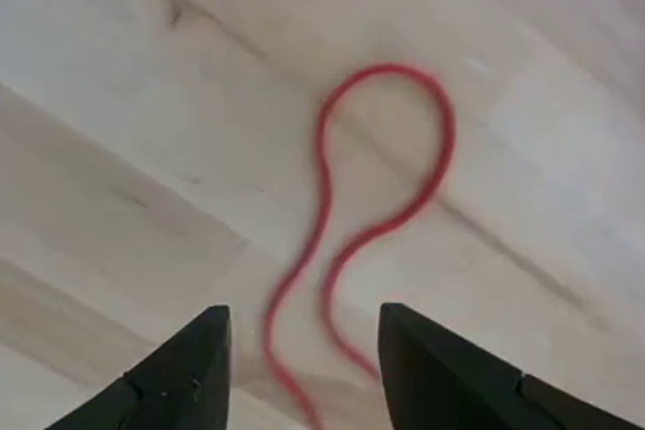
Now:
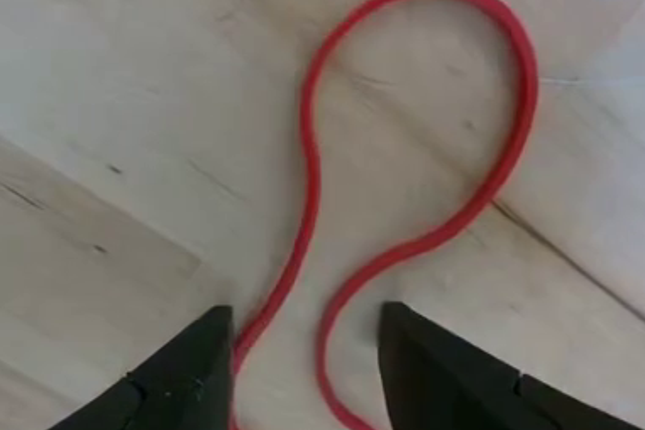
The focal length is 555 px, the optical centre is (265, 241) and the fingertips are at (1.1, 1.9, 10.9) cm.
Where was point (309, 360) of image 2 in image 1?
[318, 309]
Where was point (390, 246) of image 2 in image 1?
[369, 227]
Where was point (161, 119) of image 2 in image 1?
[227, 148]
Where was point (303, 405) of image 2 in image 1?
[315, 342]
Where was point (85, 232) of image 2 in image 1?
[172, 223]
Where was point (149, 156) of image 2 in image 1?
[217, 172]
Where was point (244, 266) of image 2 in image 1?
[278, 244]
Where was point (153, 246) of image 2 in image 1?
[217, 232]
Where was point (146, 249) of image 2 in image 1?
[213, 234]
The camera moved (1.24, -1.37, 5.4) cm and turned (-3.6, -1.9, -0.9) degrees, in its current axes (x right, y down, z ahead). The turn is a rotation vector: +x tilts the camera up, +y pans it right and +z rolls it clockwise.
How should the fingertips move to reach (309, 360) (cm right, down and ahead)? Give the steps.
In image 1: (318, 309)
Lens distortion: small
Without the rotation = (318, 309) rotated by (3.6, 1.9, 0.9) degrees = (335, 275)
Disparity in y = 275 - 360 = -85 px
Pixels from centre = 275 - 241 = 34 px
Depth = (focal length * move down - pixels from centre * move ahead) / disparity = (555 * (-1.37) - 34 * 5.4) / (-85) = (-760.35 - 183.6) / (-85) = -943.95 / (-85) = 11.1 cm
Right of the camera = (x - centre x) * depth / focal length = (309 - 265) * 11.1 / 555 = 0.9 cm
Down from the camera = (y - centre y) * depth / focal length = (360 - 241) * 11.1 / 555 = 2.4 cm
From the fingertips = (right, down, depth) - fingertips = (0.9, 2.4, 11.1) - (1.1, 1.9, 10.9) = (-0.2, 0.5, 0.2) cm
Between the fingers? yes
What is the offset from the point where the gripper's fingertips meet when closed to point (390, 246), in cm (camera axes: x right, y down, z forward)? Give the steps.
In image 1: (369, 227)
Lens distortion: small
Without the rotation = (369, 227) rotated by (3.6, 1.9, 0.9) degrees = (389, 194)
Disparity in y = 194 - 246 = -52 px
Pixels from centre = 194 - 241 = -47 px
Depth = (focal length * move down - pixels from centre * move ahead) / disparity = (555 * (-1.37) - (-47) * 5.4) / (-52) = (-760.35 - (-253.8)) / (-52) = -506.55 / (-52) = 9.7 cm
Right of the camera = (x - centre x) * depth / focal length = (390 - 265) * 9.7 / 555 = 2.2 cm
Down from the camera = (y - centre y) * depth / focal length = (246 - 241) * 9.7 / 555 = 0.1 cm
From the fingertips = (right, down, depth) - fingertips = (2.2, 0.1, 9.7) - (1.1, 1.9, 10.9) = (1.1, -1.8, -1.2) cm
Between the fingers? no
